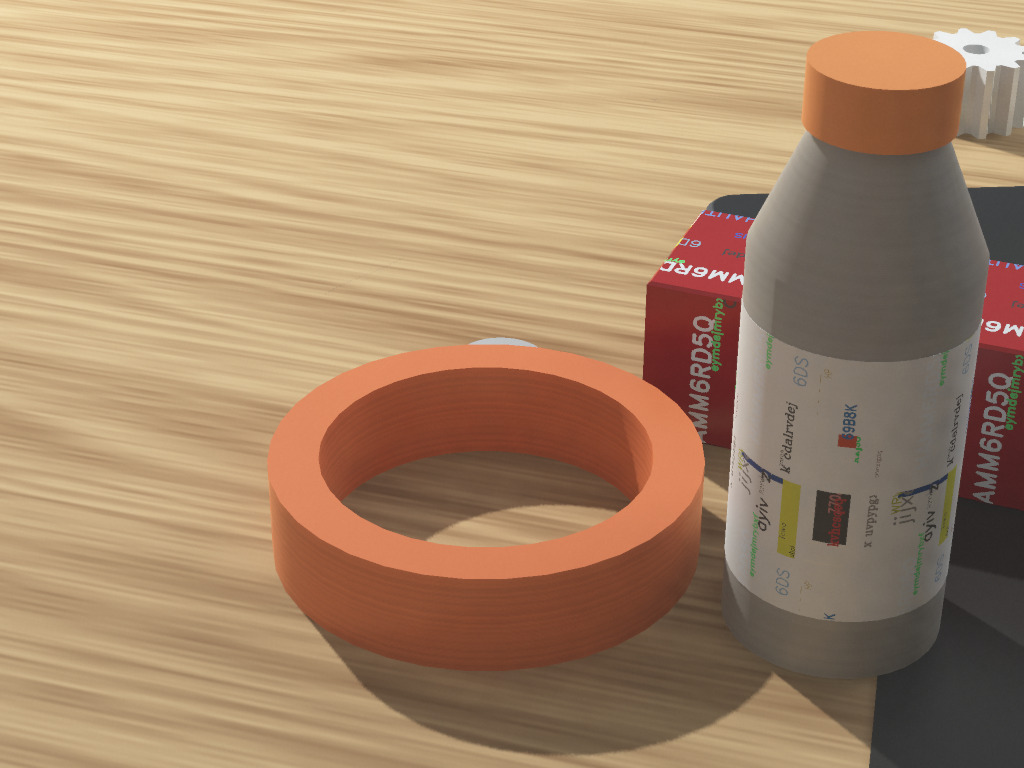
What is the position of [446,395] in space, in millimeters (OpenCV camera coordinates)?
(-16, 3, 510)

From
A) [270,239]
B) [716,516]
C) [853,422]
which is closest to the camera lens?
[853,422]

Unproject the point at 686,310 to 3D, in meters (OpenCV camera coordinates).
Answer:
(0.042, -0.018, 0.504)

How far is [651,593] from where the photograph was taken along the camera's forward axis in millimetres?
454

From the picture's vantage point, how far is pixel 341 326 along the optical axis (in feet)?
1.884

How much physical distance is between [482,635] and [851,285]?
0.109m

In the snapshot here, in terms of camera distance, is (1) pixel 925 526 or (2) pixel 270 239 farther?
(2) pixel 270 239

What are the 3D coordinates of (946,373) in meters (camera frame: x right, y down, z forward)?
(0.085, -0.002, 0.409)

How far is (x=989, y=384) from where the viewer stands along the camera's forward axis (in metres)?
0.483

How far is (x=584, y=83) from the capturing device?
0.725m

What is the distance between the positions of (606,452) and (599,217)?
14.6 cm

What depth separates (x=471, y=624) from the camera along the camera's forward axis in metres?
0.438

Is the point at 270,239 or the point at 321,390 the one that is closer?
the point at 321,390

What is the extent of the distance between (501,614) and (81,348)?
17.9cm

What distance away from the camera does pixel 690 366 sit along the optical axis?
51.1cm

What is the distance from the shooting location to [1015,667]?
1.461ft

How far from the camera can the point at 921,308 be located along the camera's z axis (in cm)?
39.8

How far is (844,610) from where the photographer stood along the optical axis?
1.419ft

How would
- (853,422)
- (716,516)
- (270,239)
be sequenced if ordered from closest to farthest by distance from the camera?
1. (853,422)
2. (716,516)
3. (270,239)

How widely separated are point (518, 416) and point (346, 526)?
0.078 meters

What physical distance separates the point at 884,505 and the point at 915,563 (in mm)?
19

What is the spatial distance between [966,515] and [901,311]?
11.3 cm
